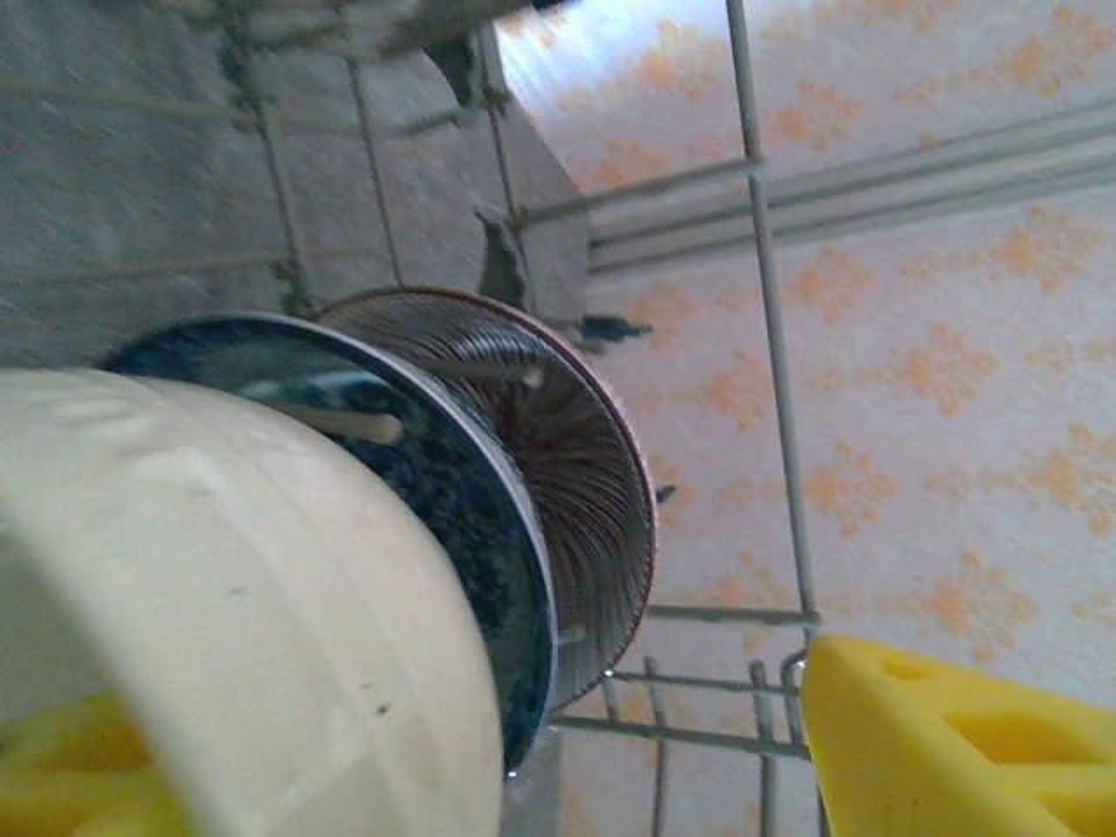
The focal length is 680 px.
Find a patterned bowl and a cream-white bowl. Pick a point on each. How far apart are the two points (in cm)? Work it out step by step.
Patterned bowl: pixel (564, 428), depth ≈ 14.9 cm
Cream-white bowl: pixel (269, 609), depth ≈ 6.5 cm
Difference in the image plane ≈ 3.2 cm
Depth difference = 14.9 − 6.5 = 8.4 cm
Total distance = √(difference in the image plane² + depth difference²) = √(3.2² + 8.4²) = 9.0 cm
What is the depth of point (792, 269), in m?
0.48
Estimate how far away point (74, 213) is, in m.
0.18
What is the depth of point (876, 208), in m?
0.45
